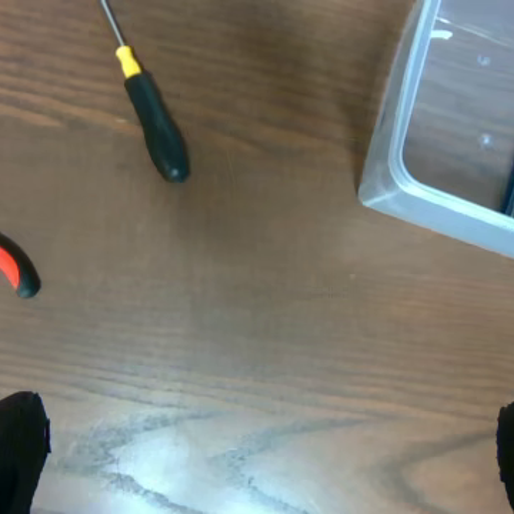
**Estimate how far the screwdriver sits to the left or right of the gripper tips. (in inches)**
2.9 inches left

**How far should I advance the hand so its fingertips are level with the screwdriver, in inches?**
9.4 inches

